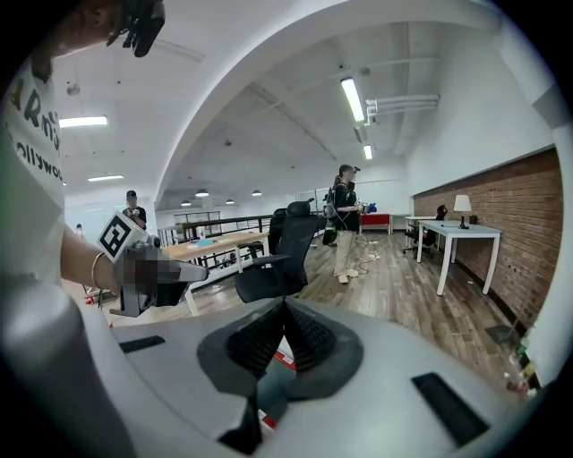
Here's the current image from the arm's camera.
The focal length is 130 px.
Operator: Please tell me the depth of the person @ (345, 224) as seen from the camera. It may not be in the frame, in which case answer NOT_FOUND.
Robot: roughly 1.70 m
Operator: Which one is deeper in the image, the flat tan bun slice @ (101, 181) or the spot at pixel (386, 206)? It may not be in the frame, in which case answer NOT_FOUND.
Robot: NOT_FOUND
